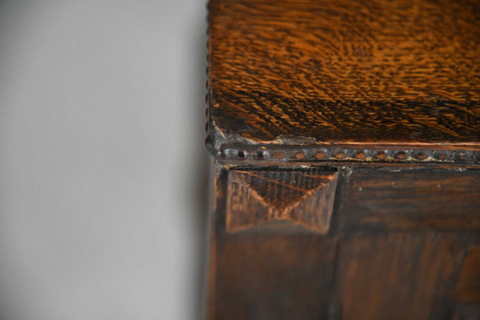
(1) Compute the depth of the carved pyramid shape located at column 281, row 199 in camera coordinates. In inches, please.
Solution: Approximately 9.6 in.
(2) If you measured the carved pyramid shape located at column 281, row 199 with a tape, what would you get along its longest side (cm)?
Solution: About 4.0 cm, I think.
